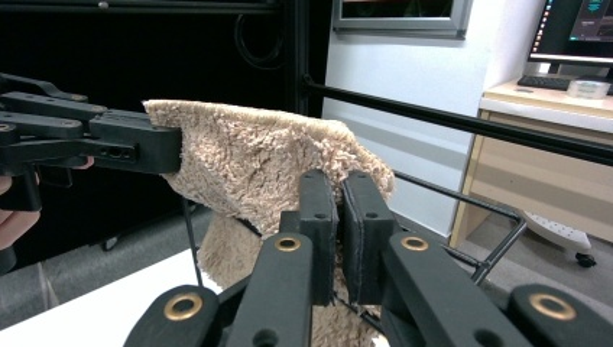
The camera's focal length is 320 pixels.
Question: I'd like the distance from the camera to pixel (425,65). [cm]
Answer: 126.5

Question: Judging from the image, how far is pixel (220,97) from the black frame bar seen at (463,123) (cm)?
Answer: 98.6

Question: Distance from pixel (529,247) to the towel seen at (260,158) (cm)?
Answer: 176.6

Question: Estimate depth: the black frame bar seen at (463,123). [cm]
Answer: 93.4

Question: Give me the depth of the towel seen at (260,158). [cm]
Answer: 13.7

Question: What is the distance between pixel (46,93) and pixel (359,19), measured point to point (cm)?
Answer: 144.4

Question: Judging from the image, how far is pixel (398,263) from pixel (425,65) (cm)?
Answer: 136.6

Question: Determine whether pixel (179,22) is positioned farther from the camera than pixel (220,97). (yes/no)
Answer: No.

